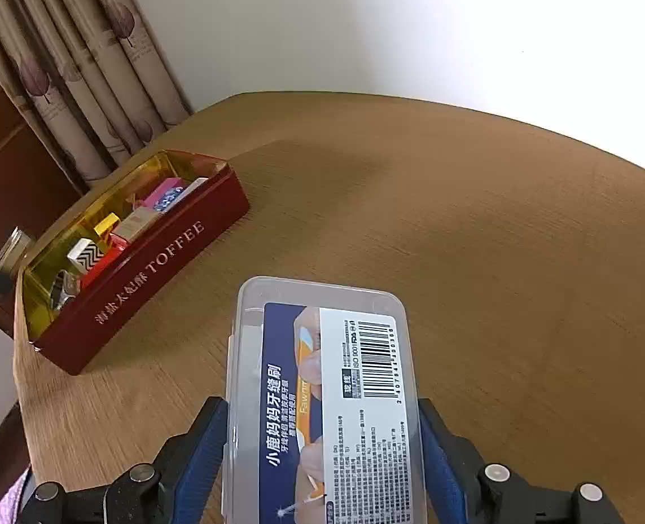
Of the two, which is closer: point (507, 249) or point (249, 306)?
point (249, 306)

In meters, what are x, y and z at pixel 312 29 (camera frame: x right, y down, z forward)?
(-0.014, -0.379, 0.470)

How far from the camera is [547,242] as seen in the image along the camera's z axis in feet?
0.77

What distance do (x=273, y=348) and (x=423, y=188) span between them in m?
0.24

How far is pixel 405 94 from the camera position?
465mm

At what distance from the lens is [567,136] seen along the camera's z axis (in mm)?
339

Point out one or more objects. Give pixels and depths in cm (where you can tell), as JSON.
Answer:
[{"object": "blue label", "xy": [327, 428], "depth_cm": 9.9}, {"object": "wooden table", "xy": [518, 282], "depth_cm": 21.7}, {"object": "metal clip", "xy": [64, 287]}]

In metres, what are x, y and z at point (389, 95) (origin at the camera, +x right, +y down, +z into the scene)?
(0.100, -0.257, 0.482)

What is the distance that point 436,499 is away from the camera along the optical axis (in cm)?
7.7

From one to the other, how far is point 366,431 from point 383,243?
18.4 centimetres

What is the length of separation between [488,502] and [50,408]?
34.0 centimetres

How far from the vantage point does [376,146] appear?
369 mm

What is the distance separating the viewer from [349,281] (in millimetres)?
248

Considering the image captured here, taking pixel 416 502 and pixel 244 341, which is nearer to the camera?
pixel 416 502

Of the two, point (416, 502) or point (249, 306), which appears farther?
point (249, 306)

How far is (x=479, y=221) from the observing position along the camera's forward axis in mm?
263

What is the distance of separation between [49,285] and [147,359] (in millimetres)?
216

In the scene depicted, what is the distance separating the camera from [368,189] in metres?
0.32
